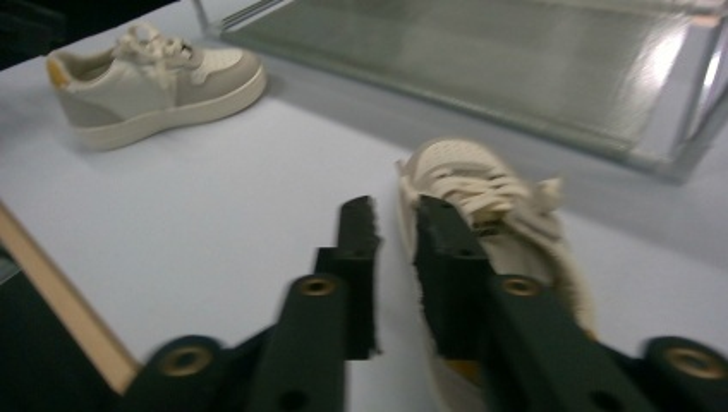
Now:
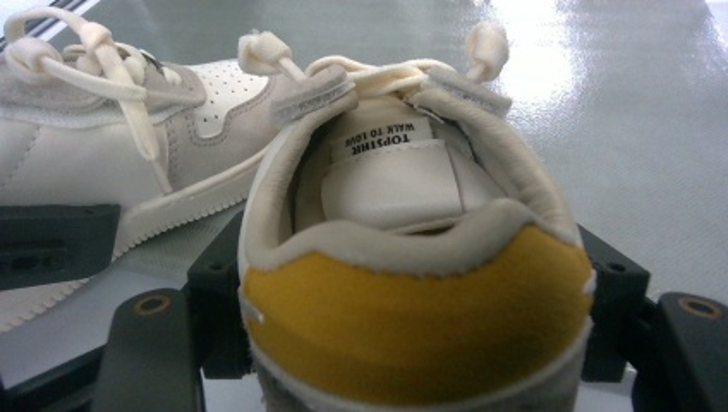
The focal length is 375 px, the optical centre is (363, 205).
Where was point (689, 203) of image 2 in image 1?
[601, 96]
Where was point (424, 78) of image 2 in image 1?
moved
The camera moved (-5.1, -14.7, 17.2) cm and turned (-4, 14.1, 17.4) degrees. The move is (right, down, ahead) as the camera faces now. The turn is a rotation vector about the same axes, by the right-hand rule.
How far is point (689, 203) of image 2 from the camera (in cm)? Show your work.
In image 1: (601, 96)
Lens distortion: small
Without the rotation = (601, 96) rotated by (4, -14.1, -17.4) degrees = (451, 31)
Parallax in x = 451 − 689 = -238 px
Pixels from centre = 451 − 363 = 88 px
Depth = (focal length × move right − pixels from centre × move ahead) ÷ parallax = (375 × (-5.1) − 88 × 17.2) ÷ (-238) = (-1912.5 − 1513.6) ÷ (-238) = -3426.1 ÷ (-238) = 14.4 cm
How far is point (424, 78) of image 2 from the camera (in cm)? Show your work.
In image 1: it moved, so can't triangulate
Depth by eye ≈ 9.2 cm
